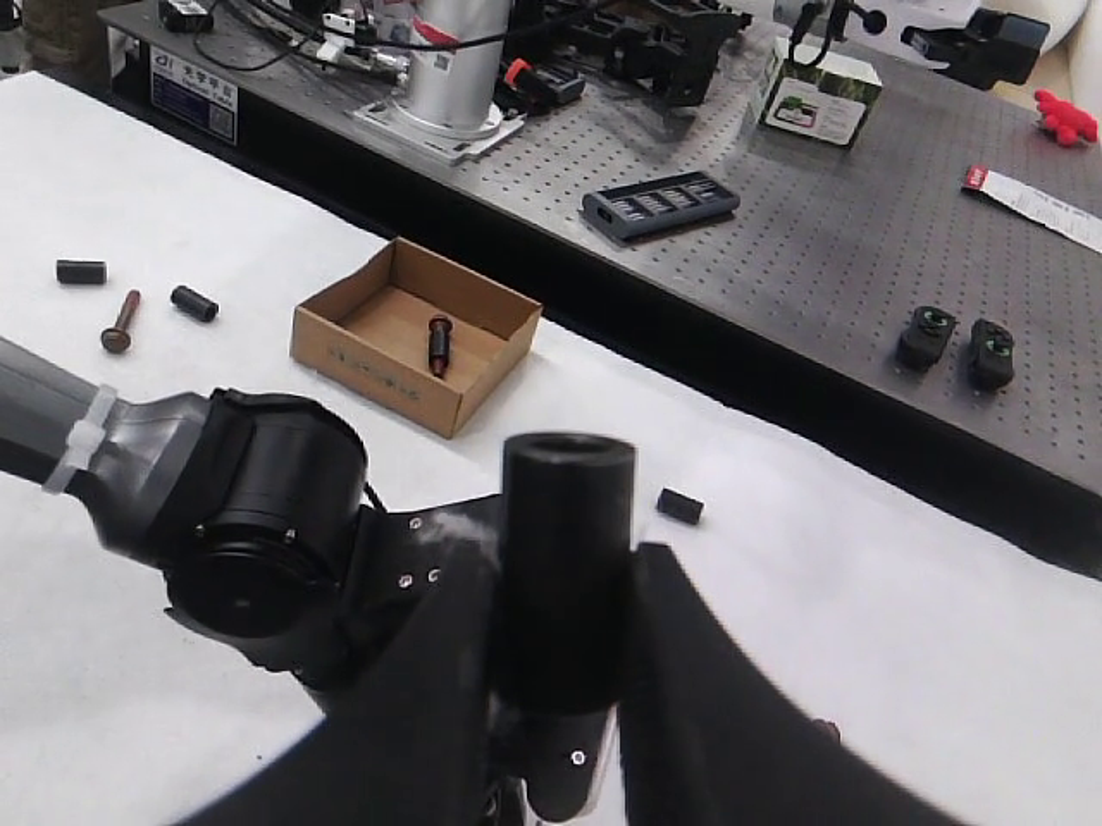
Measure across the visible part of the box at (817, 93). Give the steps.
Physical size ≈ 15.0 cm
Endpoints: (762, 77), (870, 109)
Size in pixels = √((870 − 762)² + (109 − 77)²) = 113 px
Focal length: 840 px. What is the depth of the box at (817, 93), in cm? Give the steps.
Distance from the camera = focal length × physical size / size in pixels = 840 × 15.0 / 113 = 111.5 cm
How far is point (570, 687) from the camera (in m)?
0.112
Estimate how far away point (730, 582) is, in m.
0.621
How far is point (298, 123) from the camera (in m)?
0.876
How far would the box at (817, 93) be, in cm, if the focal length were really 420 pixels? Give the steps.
Distance from the camera = focal length × physical size / size in pixels = 420 × 15.0 / 113 = 55.8 cm
